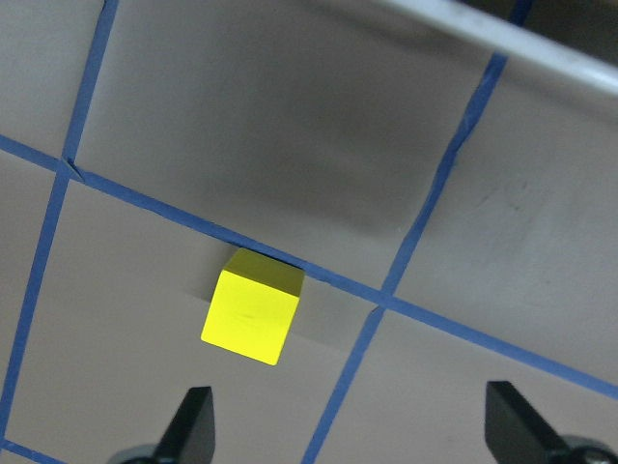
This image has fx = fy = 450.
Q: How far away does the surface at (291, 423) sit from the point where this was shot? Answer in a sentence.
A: The surface at (291, 423) lies at roughly 34.0 cm from the camera.
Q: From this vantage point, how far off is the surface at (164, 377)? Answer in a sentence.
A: The surface at (164, 377) appears at a camera distance of 33.8 cm.
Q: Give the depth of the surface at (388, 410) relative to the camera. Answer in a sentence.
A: The surface at (388, 410) sits 33.2 cm from the camera.
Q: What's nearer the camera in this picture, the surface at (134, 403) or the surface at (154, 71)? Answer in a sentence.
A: Looking at the surface at (134, 403) and the surface at (154, 71), what sits nearer the lens is the surface at (154, 71).
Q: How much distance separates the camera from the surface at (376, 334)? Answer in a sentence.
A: Seen from the camera, the surface at (376, 334) lies at a depth of 32.0 cm.
